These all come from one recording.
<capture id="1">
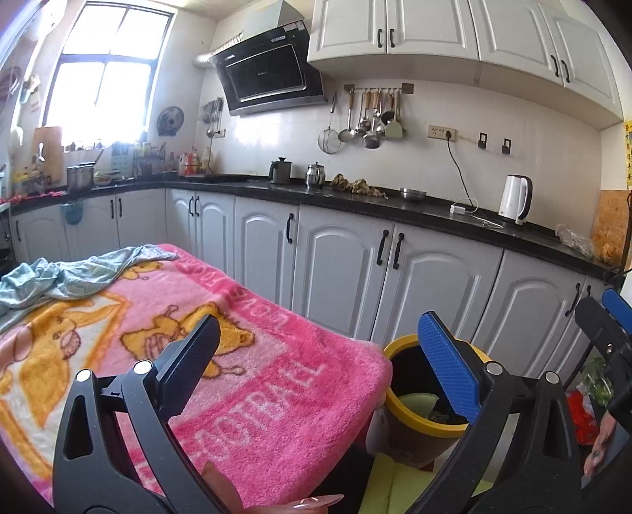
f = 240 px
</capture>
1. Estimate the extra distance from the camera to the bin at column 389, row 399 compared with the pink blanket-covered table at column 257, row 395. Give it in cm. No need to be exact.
About 6 cm.
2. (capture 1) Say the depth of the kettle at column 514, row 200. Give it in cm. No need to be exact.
The kettle at column 514, row 200 sits about 82 cm away.
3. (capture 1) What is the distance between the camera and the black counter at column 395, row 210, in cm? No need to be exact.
Maybe 78 cm.
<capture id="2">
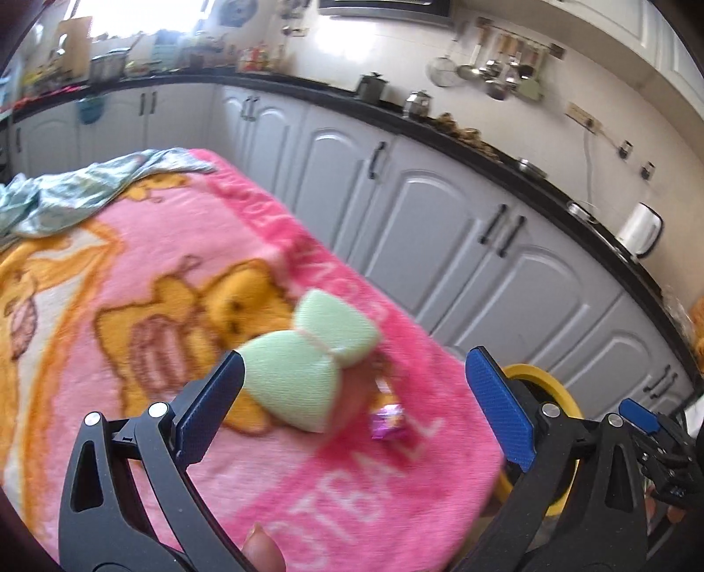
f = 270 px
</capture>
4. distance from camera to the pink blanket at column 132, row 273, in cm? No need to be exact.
Roughly 22 cm.
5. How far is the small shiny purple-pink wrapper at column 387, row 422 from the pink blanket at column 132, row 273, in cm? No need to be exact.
I'd say 29 cm.
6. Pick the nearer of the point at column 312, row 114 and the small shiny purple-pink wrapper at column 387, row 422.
It looks like the small shiny purple-pink wrapper at column 387, row 422 is nearer.
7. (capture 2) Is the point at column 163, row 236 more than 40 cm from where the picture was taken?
no
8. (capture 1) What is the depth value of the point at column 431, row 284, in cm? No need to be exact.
Estimated at 77 cm.
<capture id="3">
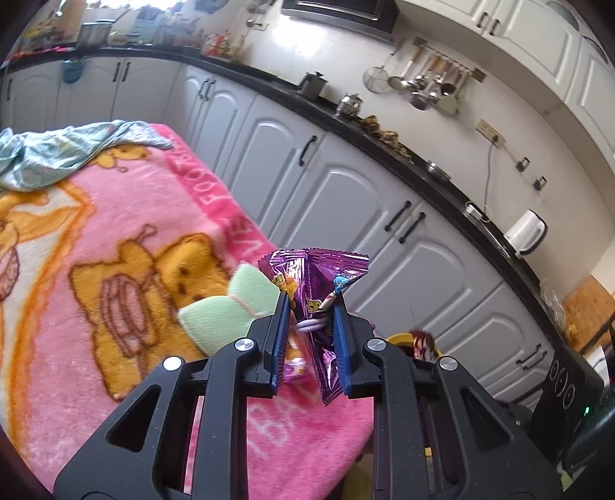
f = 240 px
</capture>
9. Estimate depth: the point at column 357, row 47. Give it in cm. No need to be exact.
Roughly 103 cm.
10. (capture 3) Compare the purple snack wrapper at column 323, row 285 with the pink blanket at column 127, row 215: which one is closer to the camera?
The purple snack wrapper, I think.
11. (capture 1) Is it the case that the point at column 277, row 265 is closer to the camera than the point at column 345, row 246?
no
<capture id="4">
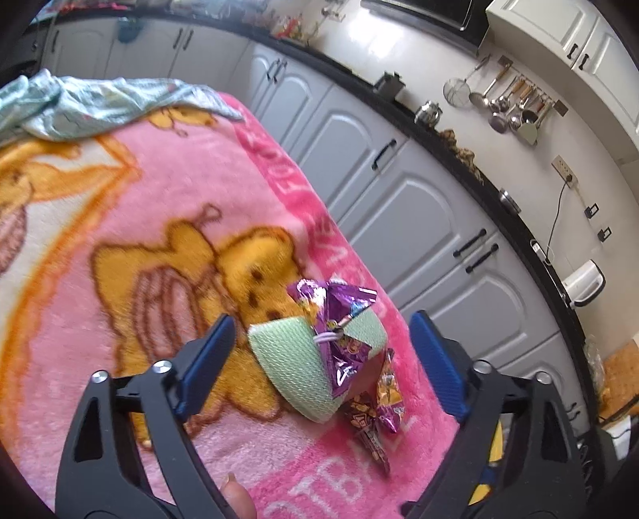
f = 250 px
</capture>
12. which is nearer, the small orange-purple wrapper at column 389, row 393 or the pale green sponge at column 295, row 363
That would be the pale green sponge.
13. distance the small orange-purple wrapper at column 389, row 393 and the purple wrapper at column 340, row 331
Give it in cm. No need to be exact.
Estimated: 9 cm.
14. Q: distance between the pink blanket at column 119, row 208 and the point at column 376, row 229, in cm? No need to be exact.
Best guess: 77 cm.
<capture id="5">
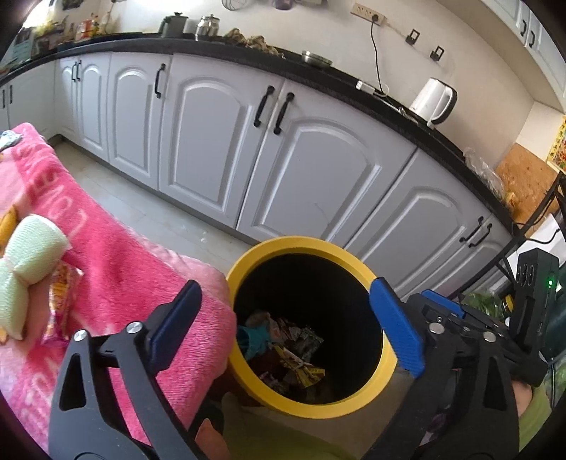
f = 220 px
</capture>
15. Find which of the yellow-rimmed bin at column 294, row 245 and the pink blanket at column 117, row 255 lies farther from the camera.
The yellow-rimmed bin lies farther out.
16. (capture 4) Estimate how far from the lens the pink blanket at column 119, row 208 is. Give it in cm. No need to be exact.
It's about 17 cm away.
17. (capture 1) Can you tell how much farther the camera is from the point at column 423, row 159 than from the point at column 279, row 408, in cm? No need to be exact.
About 93 cm further away.
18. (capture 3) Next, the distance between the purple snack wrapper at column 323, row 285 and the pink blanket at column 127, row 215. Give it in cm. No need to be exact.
It comes to 31 cm.
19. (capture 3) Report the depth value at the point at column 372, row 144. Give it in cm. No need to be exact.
Approximately 68 cm.
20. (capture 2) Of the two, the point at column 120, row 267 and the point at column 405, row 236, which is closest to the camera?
Should be the point at column 120, row 267.
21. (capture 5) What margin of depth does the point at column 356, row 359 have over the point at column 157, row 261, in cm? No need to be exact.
Around 13 cm deeper.
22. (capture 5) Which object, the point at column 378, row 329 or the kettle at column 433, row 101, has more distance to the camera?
The kettle at column 433, row 101, by depth.
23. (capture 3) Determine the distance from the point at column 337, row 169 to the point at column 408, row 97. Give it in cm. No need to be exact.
About 73 cm, straight-line.
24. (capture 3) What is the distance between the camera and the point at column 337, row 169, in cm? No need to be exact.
About 79 cm.
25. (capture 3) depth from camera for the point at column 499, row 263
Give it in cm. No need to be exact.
The depth is 56 cm.
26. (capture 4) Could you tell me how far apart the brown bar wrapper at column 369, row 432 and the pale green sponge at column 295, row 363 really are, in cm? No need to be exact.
That's roughly 10 cm.
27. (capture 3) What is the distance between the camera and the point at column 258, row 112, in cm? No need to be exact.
About 89 cm.
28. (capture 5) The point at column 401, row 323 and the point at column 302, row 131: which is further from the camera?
The farther one is the point at column 302, row 131.
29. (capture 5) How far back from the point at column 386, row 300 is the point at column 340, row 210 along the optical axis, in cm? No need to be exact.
It's 58 cm farther away.
